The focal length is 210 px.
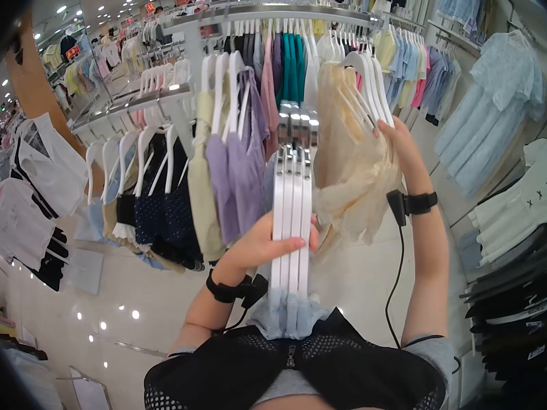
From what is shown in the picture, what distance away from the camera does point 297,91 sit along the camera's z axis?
662 millimetres

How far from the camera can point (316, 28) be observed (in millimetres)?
2338

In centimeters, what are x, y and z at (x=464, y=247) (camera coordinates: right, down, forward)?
(146.6, 35.1, 108.8)

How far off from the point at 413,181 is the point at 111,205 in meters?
0.751

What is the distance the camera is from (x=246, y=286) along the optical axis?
1.094ft

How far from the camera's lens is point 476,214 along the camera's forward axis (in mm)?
851

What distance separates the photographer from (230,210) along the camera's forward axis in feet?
1.259

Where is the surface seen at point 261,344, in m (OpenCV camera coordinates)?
(-0.018, 0.192, 0.242)

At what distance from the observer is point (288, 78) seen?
635mm

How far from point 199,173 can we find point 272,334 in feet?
0.911

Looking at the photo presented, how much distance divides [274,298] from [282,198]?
0.441ft

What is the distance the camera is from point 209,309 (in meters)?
0.316

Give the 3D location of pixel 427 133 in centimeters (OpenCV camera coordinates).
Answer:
(145.3, -67.6, 150.8)

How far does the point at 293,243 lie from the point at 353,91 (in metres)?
0.485

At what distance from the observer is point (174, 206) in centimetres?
47.7

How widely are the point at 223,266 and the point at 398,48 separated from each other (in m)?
1.560

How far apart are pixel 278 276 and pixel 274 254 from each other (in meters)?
0.036

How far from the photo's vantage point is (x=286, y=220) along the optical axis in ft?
0.876
